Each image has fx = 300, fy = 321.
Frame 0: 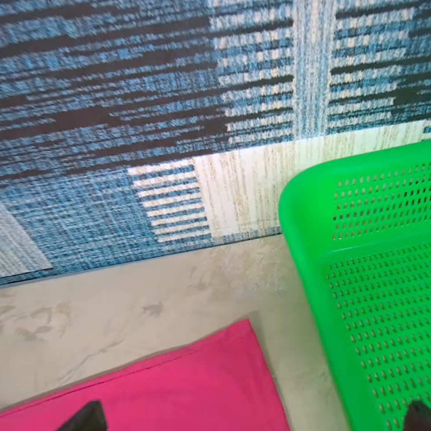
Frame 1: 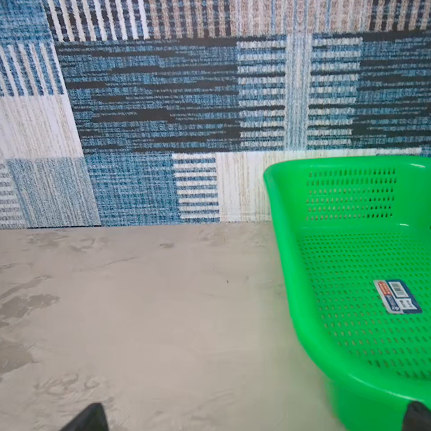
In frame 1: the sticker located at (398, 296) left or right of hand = right
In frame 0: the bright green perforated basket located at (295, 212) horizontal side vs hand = right
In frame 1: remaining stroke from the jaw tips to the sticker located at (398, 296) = 21 centimeters
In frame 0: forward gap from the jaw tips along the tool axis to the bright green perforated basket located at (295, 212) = 20 centimeters
